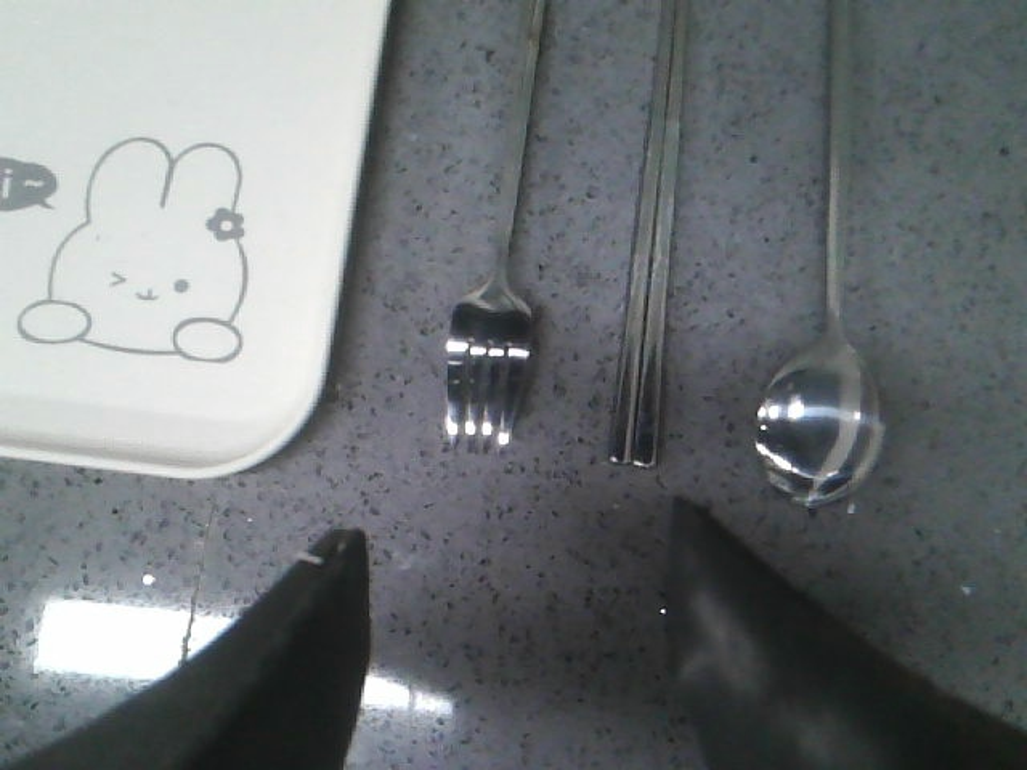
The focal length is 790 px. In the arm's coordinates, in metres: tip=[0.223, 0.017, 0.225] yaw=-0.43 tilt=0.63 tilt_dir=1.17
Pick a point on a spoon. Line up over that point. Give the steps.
Spoon: pixel (819, 416)
Going straight down, the gripper lands at: (534, 585)
Offset right in the picture ≈ 0.087 m
Offset up in the picture ≈ 0.048 m
Picture right, in the arm's axes = (cos(yaw), sin(yaw)) = (cos(-0.43), sin(-0.43)) = (0.909, -0.417)
Picture up, in the arm's axes = (-sin(yaw), cos(yaw)) = (0.417, 0.909)
Move = offset right × picture right + offset up × picture up = 0.087 × (0.909, -0.417) + 0.048 × (0.417, 0.909) = (0.099, 0.007) m
Target = tip + move = (0.223, 0.017) + (0.099, 0.007) = (0.322, 0.024) m
Distance to move = √(0.099² + 0.007²) = 0.099 m
Lined up to begin with (within 0.02 m)? 0.099 ≥ 0.02, so no
